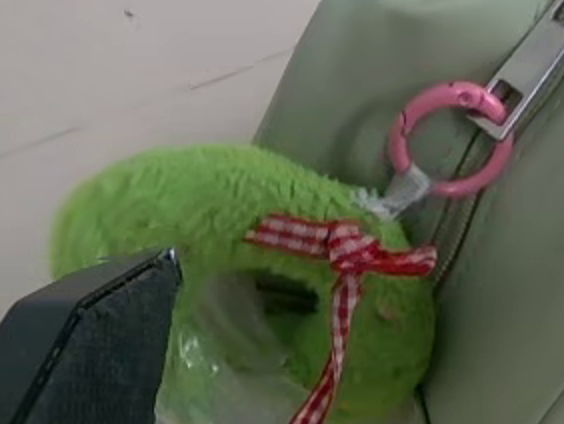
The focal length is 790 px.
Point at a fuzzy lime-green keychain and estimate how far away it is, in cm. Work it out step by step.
Position in the image: (207, 203)
Endpoints: (99, 174), (429, 352)
Size in pixels = sqrt((429 - 99)**2 + (352 - 174)**2) = 375 px
Actual size ~ 7.1 cm
Depth = focal length * actual size / size in pixels = 790 * 7.1 / 375 = 15.0 cm
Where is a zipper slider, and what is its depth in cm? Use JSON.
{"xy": [549, 49], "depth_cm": 14.9}
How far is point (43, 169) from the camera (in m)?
0.273
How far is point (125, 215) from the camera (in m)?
0.139
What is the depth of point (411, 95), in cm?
16.4
